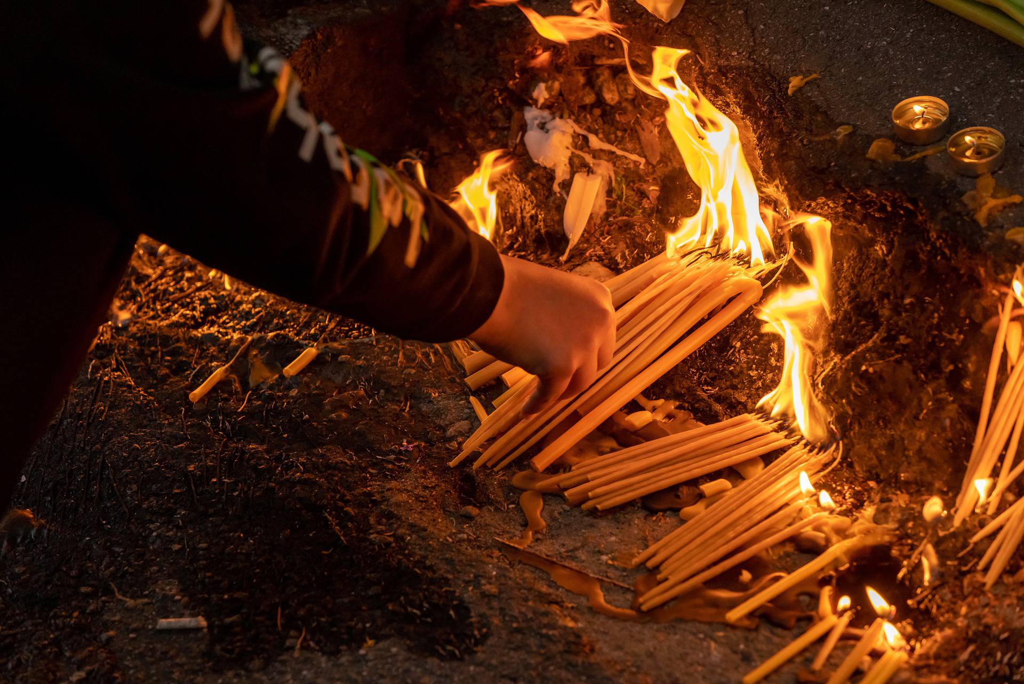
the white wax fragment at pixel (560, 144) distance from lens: 101.5 centimetres
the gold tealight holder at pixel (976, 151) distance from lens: 77.5 centimetres
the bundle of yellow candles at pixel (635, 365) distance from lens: 83.1 centimetres
